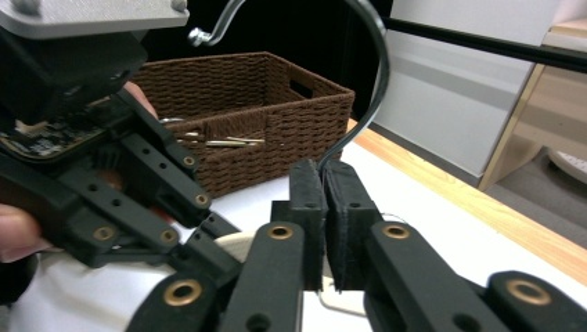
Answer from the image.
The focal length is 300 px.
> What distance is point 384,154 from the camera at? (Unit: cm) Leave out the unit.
56.4
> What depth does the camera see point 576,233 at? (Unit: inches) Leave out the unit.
48.6
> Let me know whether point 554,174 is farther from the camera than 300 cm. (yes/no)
no
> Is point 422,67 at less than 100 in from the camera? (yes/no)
yes
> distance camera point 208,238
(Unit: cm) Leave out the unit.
13.5
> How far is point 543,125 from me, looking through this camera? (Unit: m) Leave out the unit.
1.179
